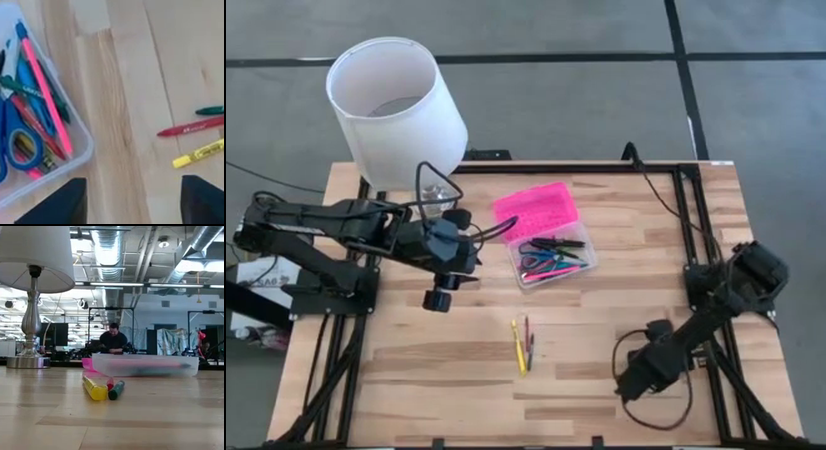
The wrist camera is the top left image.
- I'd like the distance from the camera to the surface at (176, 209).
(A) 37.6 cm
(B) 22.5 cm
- (A)
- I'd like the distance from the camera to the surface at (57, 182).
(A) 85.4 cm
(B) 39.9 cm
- (B)
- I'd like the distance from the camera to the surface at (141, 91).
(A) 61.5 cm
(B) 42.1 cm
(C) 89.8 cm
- (B)
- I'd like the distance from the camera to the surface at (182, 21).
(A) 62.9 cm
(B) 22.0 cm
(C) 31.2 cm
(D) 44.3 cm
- (D)
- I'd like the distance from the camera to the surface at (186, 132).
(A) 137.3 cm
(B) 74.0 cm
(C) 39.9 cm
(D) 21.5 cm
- (C)
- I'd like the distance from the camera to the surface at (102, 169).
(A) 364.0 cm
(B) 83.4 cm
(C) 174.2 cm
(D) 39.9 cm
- (D)
